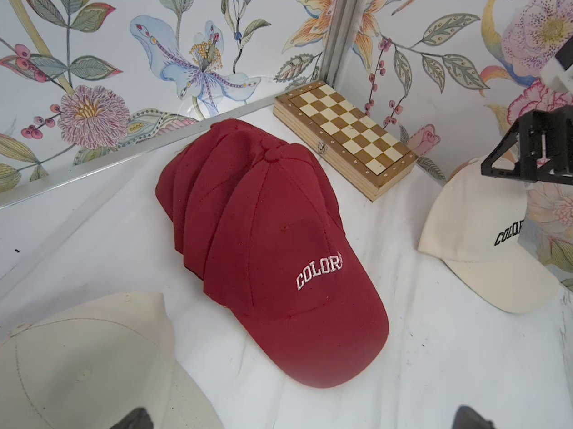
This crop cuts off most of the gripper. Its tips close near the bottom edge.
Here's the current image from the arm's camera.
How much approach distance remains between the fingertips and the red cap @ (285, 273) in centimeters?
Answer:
approximately 19.6 cm
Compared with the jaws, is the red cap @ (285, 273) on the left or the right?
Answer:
left
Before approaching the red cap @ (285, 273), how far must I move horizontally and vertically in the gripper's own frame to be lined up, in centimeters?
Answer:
left: 1.8 cm, then down: 6.4 cm
